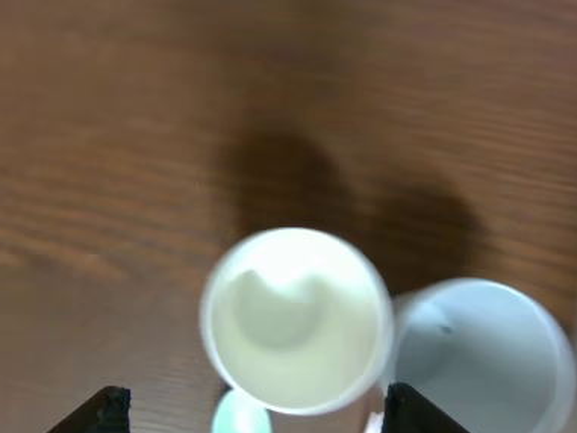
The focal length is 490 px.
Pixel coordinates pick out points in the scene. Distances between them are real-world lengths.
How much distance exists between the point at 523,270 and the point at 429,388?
9.1 centimetres

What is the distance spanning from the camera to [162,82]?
296 millimetres

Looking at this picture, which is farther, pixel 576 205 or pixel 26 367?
pixel 576 205

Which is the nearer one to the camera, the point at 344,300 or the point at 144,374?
the point at 344,300

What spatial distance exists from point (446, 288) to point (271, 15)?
0.645 ft

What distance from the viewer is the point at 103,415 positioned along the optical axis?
0.077m

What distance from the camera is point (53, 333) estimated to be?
0.889 feet

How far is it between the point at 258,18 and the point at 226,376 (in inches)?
8.55

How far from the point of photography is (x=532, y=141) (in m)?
0.315

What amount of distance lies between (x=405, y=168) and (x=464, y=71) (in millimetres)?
72

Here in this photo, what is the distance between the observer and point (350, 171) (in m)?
0.301

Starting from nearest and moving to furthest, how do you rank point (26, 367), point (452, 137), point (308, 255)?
point (308, 255)
point (26, 367)
point (452, 137)

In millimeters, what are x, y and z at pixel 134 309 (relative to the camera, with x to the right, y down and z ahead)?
(-90, 54, 277)

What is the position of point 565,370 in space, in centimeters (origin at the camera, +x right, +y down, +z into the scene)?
(11.5, 6.4, 21.1)

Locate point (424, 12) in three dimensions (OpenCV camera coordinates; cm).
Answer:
(8.4, -12.6, 31.8)

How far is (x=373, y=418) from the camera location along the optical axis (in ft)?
0.926

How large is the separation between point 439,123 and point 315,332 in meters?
0.148

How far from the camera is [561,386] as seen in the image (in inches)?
8.31

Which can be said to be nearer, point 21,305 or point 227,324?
point 227,324

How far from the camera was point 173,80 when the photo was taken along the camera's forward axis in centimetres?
29.7

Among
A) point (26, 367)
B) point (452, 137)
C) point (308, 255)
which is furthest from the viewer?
point (452, 137)

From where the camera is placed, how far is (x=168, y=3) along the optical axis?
11.89 inches

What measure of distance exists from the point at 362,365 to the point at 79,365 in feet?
0.540
